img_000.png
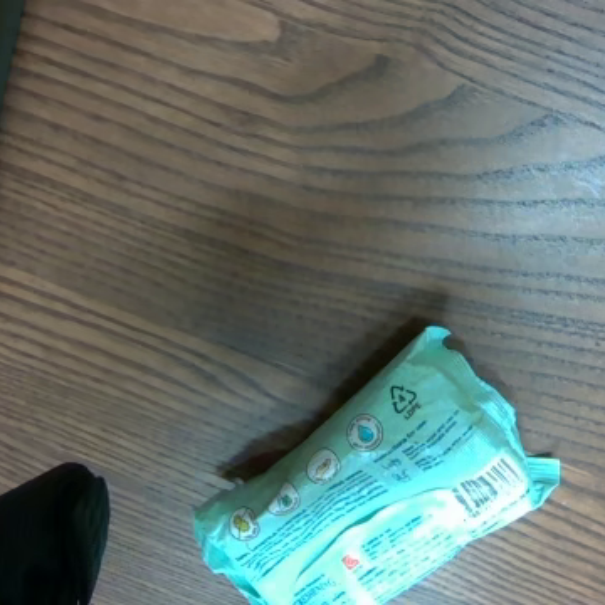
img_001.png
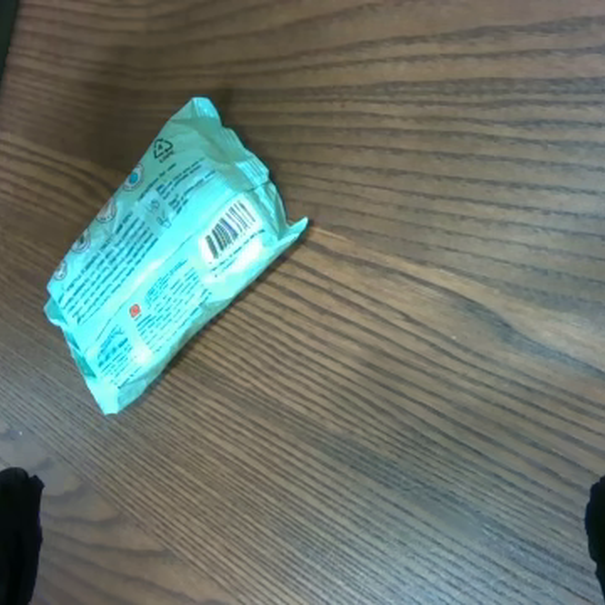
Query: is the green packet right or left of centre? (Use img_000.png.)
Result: right
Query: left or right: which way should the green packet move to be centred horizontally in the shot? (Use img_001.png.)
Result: right
